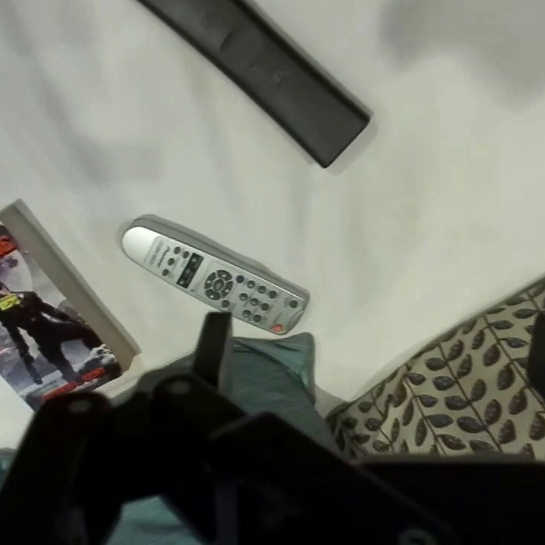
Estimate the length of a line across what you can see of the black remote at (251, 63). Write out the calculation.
Real span ≈ 4.7 cm
Endpoints: (234, 83), (279, 33)
Span in pixels = √((279 − 234)² + (83 − 33)²) = 67 px
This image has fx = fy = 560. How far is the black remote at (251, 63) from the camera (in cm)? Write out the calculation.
Depth = focal length × real span ÷ span in pixels = 560 × 4.7 ÷ 67 = 39.3 cm
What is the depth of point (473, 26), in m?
0.406
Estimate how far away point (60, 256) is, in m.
0.486
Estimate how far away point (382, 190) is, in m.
0.455
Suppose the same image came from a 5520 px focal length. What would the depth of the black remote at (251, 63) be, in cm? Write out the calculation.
Depth = focal length × real span ÷ span in pixels = 5520 × 4.7 ÷ 67 = 387.2 cm
